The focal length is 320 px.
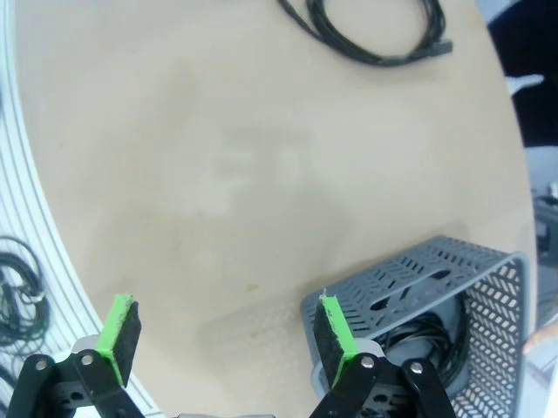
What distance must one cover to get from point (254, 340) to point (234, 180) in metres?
0.181

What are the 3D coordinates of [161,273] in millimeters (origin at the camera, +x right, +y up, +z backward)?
(-125, -60, -321)

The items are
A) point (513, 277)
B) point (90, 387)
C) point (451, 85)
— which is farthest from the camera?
point (451, 85)

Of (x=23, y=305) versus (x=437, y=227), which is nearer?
(x=437, y=227)

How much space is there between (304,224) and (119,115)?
8.93 inches

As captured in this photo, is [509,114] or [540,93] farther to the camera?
[540,93]

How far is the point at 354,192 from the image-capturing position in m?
0.330

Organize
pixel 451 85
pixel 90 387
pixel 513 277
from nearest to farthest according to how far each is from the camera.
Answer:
pixel 90 387 → pixel 513 277 → pixel 451 85

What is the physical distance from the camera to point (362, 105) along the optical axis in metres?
0.316

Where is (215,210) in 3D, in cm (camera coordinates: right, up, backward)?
(-6.4, 0.7, -31.7)

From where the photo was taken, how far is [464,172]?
341 millimetres

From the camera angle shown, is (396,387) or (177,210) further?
(177,210)

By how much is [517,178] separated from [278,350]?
0.393 meters

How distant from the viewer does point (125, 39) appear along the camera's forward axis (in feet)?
0.904

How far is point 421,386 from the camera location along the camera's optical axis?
0.256 feet

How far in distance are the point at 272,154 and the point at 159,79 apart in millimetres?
141

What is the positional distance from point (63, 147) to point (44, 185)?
0.050 meters

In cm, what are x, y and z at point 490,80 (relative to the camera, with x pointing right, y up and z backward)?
(27.9, 18.1, -32.5)

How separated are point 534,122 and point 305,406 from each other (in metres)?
0.717

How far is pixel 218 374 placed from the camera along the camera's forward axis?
349 mm

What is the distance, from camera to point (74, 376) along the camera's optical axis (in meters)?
0.075

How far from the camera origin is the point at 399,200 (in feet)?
1.108

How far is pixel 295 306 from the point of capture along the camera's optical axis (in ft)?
1.130
